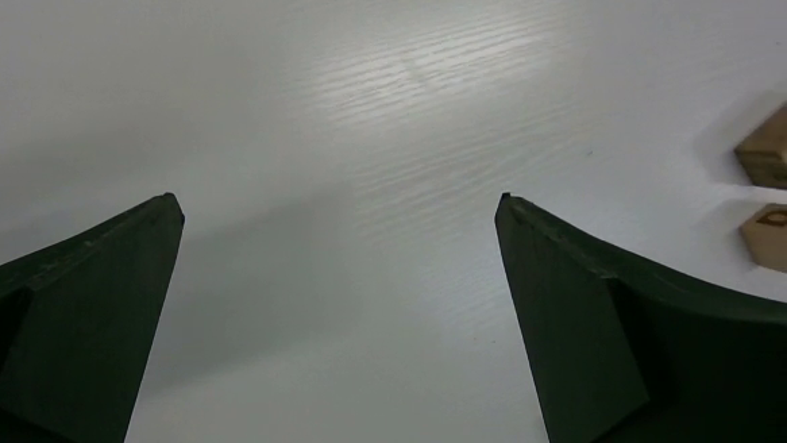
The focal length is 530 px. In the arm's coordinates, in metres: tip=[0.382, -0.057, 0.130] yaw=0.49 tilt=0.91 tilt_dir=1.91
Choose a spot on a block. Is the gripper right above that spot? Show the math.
Block: pixel (764, 231)
Going straight down, the gripper lands at: (302, 185)
Error right in the picture ≈ 0.272 m
Error up in the picture ≈ -0.033 m
Picture right, in the arm's axes = (cos(yaw), sin(yaw)) = (cos(0.49), sin(0.49)) = (0.882, 0.471)
Picture up, in the arm's axes = (-sin(yaw), cos(yaw)) = (-0.471, 0.882)
Move = error right × picture right + error up × picture up = 0.272 × (0.882, 0.471) + (-0.033) × (-0.471, 0.882) = (0.255, 0.099) m
Goal = tip + move = (0.382, -0.057) + (0.255, 0.099) = (0.637, 0.042) m
Distance to move = √(0.255² + 0.099²) = 0.274 m
Lined up (within 0.02 m)? 0.274 ≥ 0.02, so no
